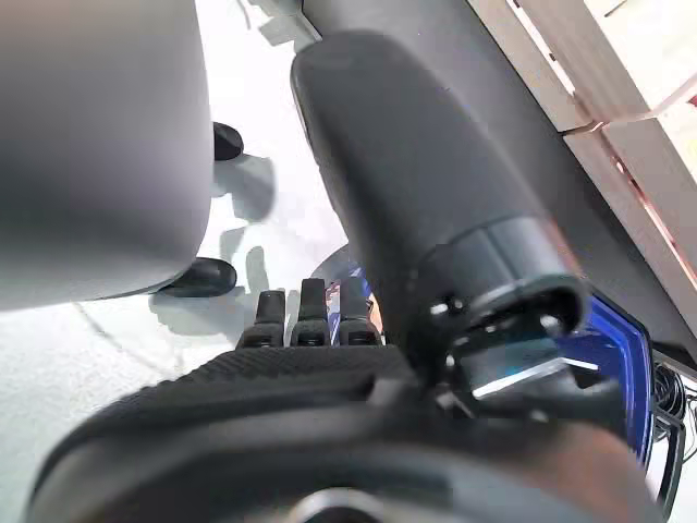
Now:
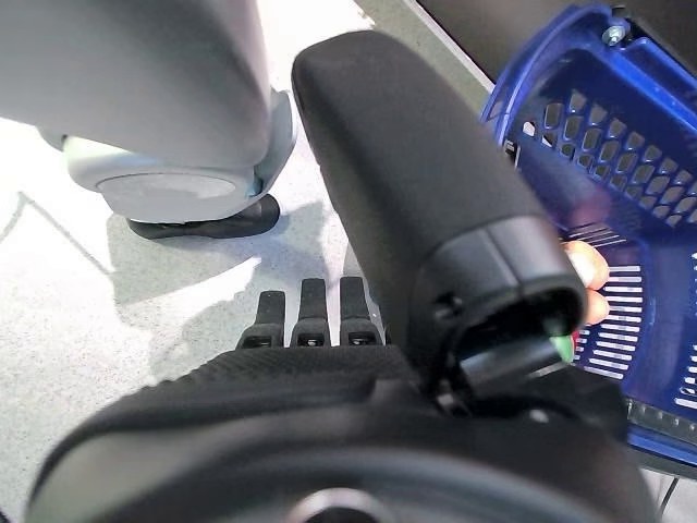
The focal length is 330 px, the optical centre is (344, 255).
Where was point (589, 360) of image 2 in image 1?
hidden
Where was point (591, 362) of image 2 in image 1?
hidden
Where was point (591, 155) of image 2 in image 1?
hidden
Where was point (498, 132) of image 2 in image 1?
hidden
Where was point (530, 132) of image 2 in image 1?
hidden
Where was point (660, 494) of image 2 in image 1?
hidden
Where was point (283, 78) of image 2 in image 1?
[263, 143]
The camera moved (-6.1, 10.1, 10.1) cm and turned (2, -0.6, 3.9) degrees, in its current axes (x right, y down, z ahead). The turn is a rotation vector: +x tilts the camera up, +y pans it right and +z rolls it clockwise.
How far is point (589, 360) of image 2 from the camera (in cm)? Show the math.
Match in image 1: hidden, so can't triangulate
Estimated depth ≈ 48.7 cm
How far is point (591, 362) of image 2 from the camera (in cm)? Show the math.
Match in image 1: hidden, so can't triangulate
Estimated depth ≈ 48.3 cm
